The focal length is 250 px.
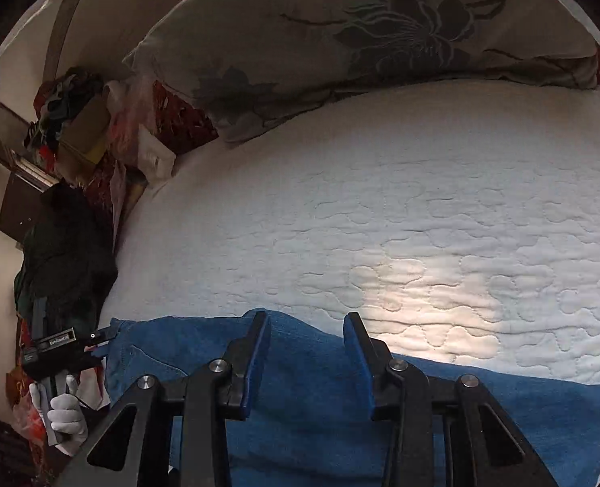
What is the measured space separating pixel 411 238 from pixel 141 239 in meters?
0.54

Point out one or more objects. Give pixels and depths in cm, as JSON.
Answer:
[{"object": "flat denim", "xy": [309, 411], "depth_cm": 12.7}]

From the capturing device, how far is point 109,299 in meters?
0.50

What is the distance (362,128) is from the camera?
0.782ft

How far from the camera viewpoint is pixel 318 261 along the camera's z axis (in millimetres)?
194

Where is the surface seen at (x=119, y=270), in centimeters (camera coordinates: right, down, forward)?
(-47.5, 6.4, 52.3)

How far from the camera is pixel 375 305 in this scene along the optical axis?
15.8 cm

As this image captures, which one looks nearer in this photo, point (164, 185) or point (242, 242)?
point (242, 242)

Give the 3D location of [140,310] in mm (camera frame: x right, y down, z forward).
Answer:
(-275, 111, 349)

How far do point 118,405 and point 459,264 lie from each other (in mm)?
189

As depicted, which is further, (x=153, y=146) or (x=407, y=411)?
(x=153, y=146)

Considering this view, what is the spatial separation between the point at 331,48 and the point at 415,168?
0.555 feet

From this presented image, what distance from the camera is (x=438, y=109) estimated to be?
0.643 feet

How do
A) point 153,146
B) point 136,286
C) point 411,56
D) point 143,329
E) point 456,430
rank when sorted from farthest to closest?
point 153,146 > point 136,286 > point 143,329 > point 411,56 > point 456,430

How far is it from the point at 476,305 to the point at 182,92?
0.44 meters

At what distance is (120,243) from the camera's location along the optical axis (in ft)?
1.98

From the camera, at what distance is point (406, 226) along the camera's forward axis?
0.17 metres

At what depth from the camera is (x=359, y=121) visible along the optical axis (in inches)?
9.73
